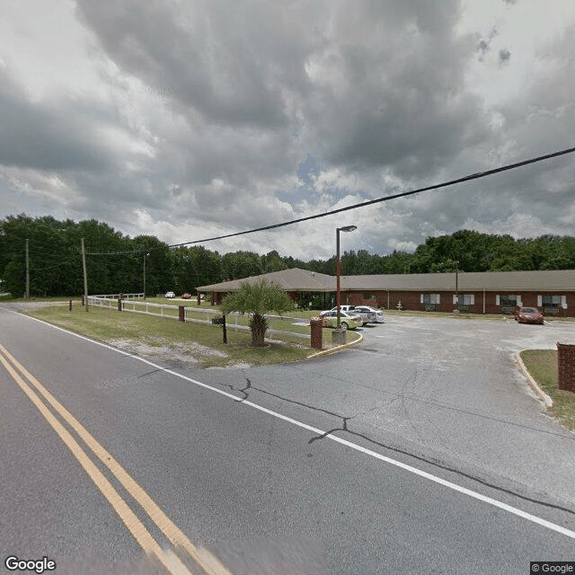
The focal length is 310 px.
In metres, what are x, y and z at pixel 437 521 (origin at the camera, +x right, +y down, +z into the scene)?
(1.65, 2.56, 3.38)

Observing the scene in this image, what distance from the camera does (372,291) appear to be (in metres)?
40.7

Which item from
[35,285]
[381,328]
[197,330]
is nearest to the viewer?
[197,330]

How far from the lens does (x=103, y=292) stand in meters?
72.0

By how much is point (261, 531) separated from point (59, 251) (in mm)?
77169

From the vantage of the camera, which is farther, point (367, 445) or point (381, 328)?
point (381, 328)

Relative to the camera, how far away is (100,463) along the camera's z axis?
4371 mm

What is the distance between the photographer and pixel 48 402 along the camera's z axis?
262 inches

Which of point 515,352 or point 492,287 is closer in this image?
point 515,352

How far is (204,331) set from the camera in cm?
1747

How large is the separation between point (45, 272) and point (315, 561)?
73.2m

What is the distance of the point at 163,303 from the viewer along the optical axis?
43.3 metres

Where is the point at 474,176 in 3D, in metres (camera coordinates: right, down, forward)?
(4.24, -2.51, 6.99)

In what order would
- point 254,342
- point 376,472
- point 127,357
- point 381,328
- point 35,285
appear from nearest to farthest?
point 376,472
point 127,357
point 254,342
point 381,328
point 35,285

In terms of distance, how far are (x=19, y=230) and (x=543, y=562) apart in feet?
254

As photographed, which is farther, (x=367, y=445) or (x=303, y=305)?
(x=303, y=305)

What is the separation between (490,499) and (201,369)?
809cm

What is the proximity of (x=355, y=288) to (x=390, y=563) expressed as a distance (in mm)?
38800

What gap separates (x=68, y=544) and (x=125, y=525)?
1.59 feet

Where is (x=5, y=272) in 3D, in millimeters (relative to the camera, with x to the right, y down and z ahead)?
(-48396, -2547, 53000)

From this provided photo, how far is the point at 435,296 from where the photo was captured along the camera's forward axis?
120 feet

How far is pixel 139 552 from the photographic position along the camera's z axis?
2898mm

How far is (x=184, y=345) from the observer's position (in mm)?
13742
